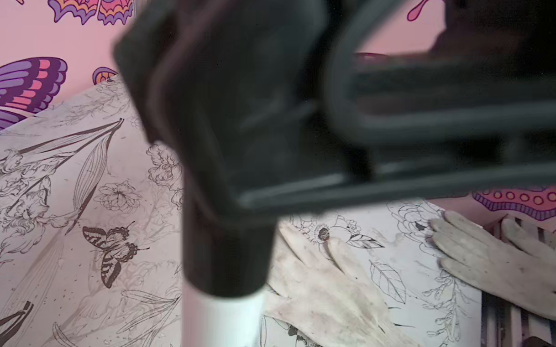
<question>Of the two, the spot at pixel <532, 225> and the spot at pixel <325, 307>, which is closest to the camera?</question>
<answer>I'd say the spot at pixel <325, 307>.</answer>
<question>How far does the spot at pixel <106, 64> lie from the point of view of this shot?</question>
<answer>About 595 mm from the camera.</answer>
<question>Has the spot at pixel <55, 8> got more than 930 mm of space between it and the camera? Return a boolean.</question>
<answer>False</answer>
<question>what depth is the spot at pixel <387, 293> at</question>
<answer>Estimated at 406 mm.</answer>
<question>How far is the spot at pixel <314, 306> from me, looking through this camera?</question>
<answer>Maybe 355 mm.</answer>
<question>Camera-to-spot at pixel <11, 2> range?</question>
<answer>It's roughly 397 mm from the lens.</answer>
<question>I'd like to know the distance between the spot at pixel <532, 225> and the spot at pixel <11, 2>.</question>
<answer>Approximately 842 mm.</answer>
